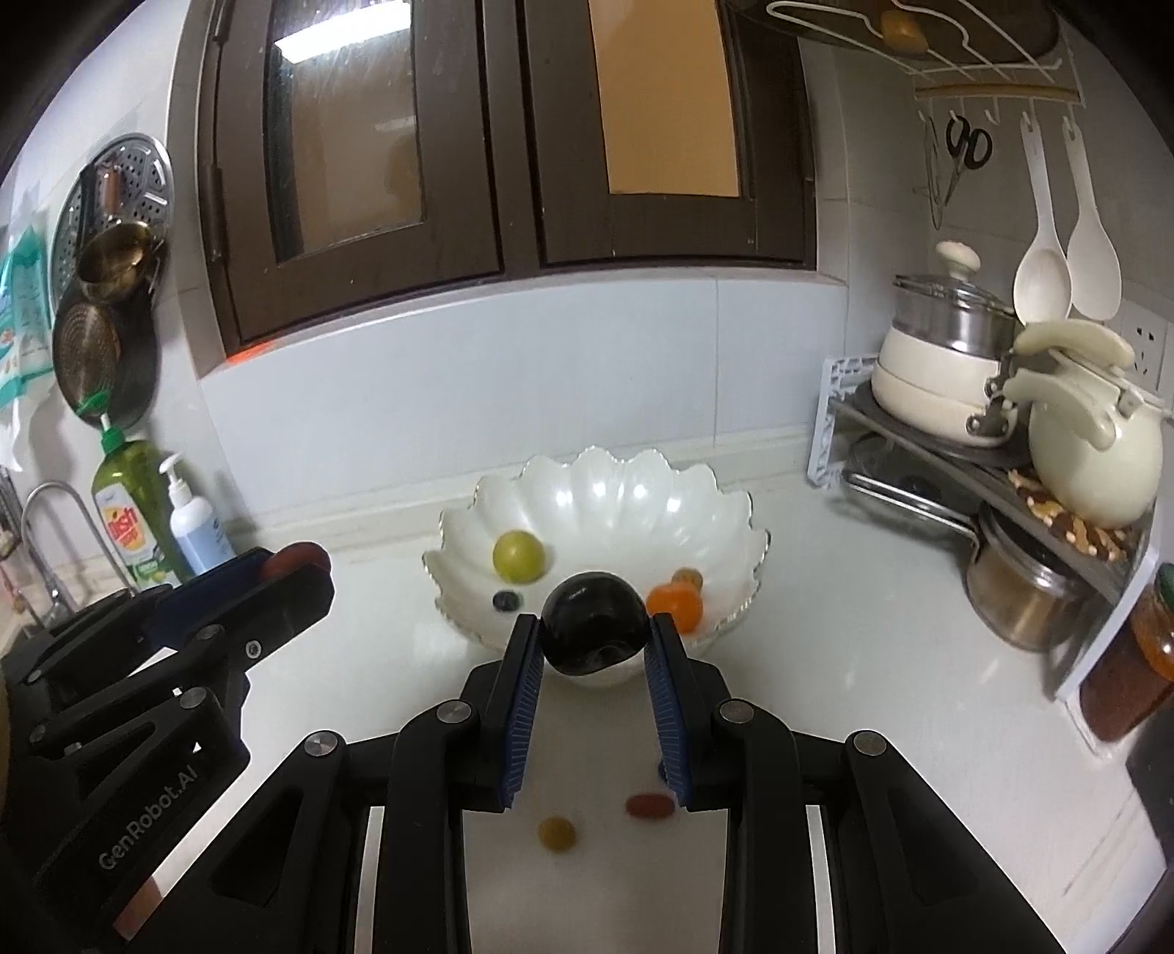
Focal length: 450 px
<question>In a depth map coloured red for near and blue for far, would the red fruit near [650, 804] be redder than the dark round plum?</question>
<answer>no</answer>
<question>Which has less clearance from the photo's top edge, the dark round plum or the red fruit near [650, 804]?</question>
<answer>the dark round plum</answer>
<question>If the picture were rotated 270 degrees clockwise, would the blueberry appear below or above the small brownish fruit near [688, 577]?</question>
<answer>below</answer>
